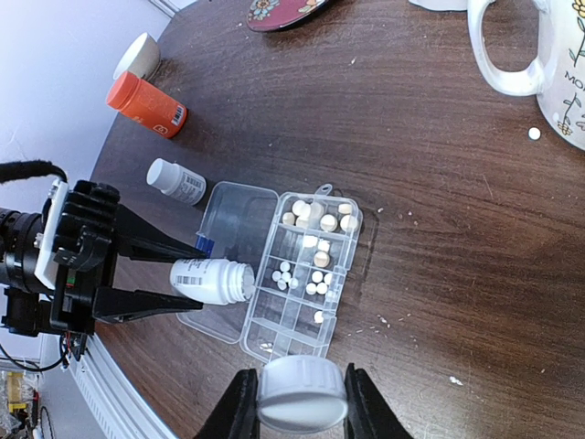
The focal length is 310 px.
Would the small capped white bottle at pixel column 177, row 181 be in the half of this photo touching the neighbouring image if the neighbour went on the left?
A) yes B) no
A
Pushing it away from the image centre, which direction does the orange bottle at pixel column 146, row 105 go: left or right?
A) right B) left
B
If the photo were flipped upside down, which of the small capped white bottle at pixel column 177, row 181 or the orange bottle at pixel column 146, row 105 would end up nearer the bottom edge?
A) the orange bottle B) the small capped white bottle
A
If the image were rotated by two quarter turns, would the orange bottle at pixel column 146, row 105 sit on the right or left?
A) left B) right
B
